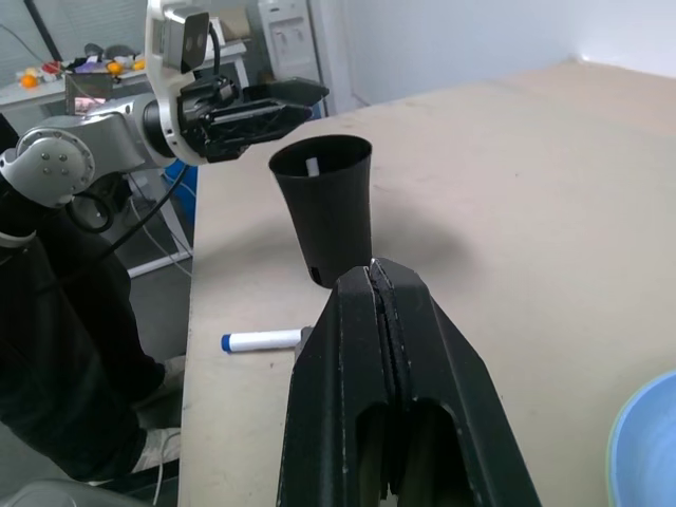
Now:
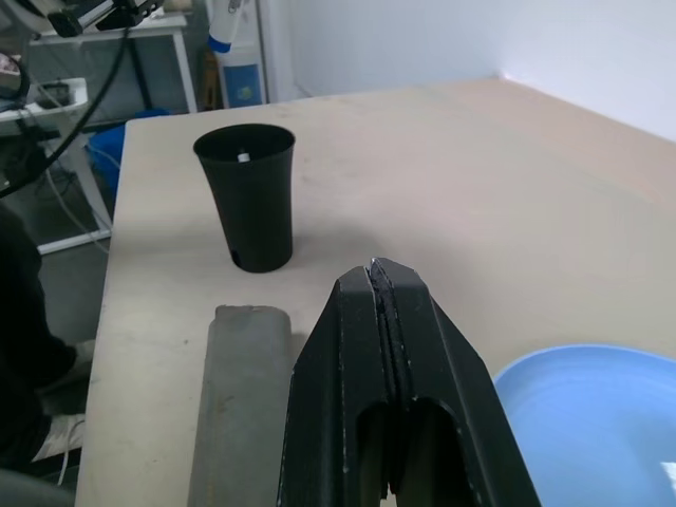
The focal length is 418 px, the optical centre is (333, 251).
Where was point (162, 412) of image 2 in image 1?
[253, 440]
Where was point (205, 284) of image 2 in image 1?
[286, 304]
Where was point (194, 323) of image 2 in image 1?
[279, 345]
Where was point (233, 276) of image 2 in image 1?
[314, 294]
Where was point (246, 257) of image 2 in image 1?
[326, 273]
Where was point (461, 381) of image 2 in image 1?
on the gripper
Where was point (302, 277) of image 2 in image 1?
hidden
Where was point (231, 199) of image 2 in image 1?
[308, 215]
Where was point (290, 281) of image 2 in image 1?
hidden
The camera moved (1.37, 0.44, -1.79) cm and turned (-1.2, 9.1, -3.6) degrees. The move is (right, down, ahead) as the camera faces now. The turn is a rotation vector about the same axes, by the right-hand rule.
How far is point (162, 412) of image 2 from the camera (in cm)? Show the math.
In image 1: (253, 440)
Lens distortion: small
Corrected for the turn = (253, 440) rotated by (1.2, -9.1, 3.6) degrees = (170, 430)
Disparity in y = 430 − 412 = 18 px
Pixels from centre = 430 − 251 = 179 px
Depth = (focal length × move down − pixels from centre × move ahead) / disparity = (418 × 0.44 − 179 × (-1.79)) / 18 = (183.92 − (-320.41)) / 18 = 504.33 / 18 = 28.0 cm
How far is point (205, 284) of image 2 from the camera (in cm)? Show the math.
In image 1: (286, 304)
Lens distortion: small
Corrected for the turn = (286, 304) rotated by (1.2, -9.1, 3.6) degrees = (214, 291)
Disparity in x = 214 − 205 = 9 px, too small to triangulate
Depth ≈ 37.5 cm
